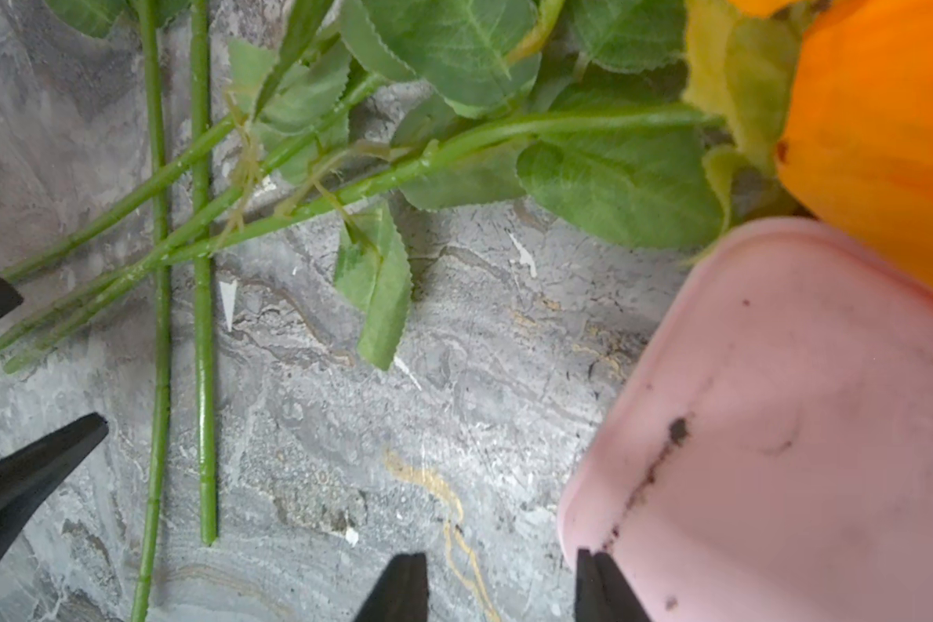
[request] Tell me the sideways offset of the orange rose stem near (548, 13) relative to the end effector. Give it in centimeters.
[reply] From here, 0.8 centimetres to the right.
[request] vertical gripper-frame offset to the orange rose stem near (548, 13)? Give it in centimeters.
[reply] 8.5 centimetres up in the tool frame.
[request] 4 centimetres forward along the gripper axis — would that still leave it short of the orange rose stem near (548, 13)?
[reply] yes
